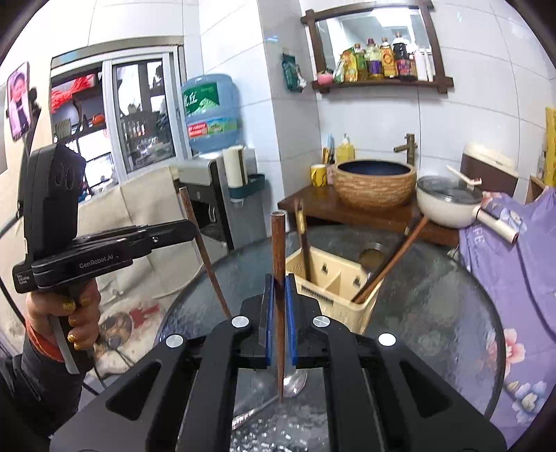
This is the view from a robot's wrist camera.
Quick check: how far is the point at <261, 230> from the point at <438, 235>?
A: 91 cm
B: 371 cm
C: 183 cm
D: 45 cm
A

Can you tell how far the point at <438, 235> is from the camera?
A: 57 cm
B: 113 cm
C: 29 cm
A

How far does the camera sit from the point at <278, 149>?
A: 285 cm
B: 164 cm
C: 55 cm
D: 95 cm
D

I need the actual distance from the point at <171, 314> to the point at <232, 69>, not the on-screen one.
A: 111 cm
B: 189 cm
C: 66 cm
A

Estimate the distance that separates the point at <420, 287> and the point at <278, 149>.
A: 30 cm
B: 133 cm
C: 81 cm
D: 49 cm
C

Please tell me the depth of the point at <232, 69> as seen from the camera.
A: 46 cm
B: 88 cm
B

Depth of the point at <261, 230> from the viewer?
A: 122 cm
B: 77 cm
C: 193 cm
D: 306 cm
A

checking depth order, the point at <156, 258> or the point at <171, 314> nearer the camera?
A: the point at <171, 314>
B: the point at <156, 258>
A

